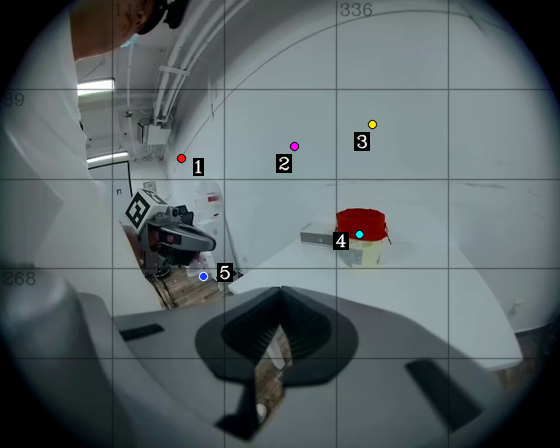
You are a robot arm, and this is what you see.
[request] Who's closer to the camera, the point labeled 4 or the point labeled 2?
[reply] the point labeled 4
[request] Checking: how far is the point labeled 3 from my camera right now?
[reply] 454 mm
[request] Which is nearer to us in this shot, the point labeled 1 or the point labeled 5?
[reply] the point labeled 5
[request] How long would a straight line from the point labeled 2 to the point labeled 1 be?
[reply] 2686 mm
